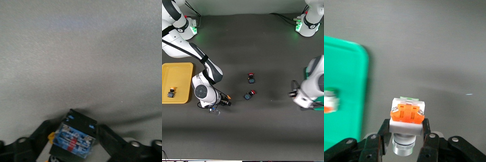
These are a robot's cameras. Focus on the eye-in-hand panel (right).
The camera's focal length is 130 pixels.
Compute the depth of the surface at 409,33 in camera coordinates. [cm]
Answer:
Estimated at 30.3 centimetres.
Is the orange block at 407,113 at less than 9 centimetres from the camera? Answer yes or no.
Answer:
no
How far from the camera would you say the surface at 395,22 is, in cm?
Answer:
It's roughly 29.9 centimetres from the lens.
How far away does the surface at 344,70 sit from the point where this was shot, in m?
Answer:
Around 0.344 metres.
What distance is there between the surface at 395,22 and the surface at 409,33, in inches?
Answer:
Around 1.5 inches.
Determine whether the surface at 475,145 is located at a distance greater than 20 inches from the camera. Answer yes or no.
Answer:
no
